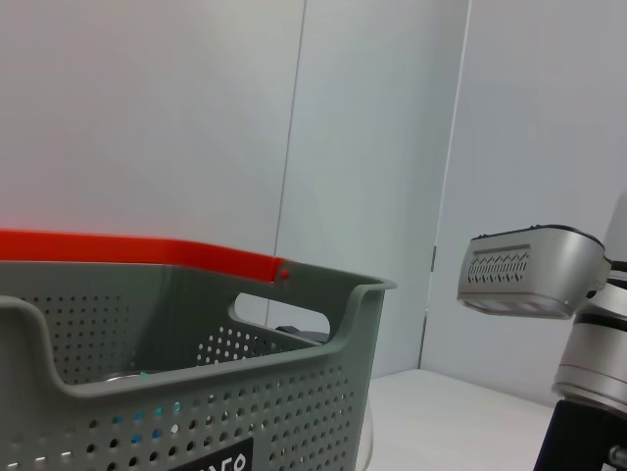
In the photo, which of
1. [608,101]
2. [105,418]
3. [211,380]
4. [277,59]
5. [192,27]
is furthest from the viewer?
[608,101]

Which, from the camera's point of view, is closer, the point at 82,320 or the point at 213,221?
the point at 82,320

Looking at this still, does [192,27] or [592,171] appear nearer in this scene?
[192,27]

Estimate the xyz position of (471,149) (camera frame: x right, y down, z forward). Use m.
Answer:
(0.264, -0.145, 0.963)

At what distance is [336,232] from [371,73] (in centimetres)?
21.5

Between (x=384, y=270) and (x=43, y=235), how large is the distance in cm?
52.0

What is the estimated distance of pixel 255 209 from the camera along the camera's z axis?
0.657m

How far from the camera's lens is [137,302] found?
1.785 ft

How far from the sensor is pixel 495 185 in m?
0.937

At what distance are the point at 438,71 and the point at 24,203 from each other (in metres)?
0.662

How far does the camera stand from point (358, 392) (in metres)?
0.404

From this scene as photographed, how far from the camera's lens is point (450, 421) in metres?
0.750

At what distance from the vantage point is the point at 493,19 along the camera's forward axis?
3.124 ft

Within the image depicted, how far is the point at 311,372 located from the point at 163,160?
290mm

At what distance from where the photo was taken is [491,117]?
947mm

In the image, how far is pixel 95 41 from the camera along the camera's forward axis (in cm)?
49.4

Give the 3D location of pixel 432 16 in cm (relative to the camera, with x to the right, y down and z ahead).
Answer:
(18.5, -33.1, 89.1)

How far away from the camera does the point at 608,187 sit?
0.840 m

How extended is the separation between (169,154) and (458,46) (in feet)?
1.933

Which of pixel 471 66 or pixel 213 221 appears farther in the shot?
pixel 471 66

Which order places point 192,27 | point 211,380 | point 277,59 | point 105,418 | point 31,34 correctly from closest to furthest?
point 105,418
point 211,380
point 31,34
point 192,27
point 277,59

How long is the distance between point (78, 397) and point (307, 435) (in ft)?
0.541

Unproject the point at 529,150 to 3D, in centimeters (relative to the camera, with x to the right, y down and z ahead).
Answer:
(33.6, -13.5, 90.8)
